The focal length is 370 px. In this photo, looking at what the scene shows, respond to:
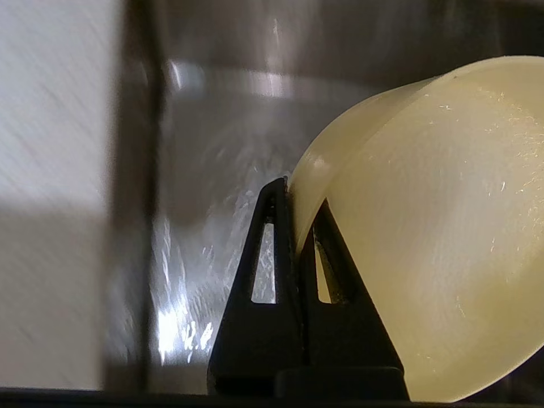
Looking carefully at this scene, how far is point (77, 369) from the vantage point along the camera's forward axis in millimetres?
181

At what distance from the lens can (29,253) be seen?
17.8cm

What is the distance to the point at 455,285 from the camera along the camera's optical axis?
177 mm

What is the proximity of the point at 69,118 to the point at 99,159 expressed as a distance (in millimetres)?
26

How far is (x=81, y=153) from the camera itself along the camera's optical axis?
19.0 cm

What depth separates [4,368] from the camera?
17.2 cm

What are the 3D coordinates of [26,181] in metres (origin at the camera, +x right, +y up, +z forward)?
(-0.126, 0.012, 0.182)

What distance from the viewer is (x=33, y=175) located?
0.601 feet

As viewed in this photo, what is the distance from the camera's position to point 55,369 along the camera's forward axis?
0.178 meters

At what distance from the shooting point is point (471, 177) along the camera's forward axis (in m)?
0.161

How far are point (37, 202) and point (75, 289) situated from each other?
4.9cm

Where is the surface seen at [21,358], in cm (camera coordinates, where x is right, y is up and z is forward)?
(-12.5, -7.7, 17.4)

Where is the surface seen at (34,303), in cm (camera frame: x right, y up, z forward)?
(-12.0, -5.0, 17.7)

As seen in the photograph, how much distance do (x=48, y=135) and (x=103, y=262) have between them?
7.2 centimetres

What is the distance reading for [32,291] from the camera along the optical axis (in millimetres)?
178
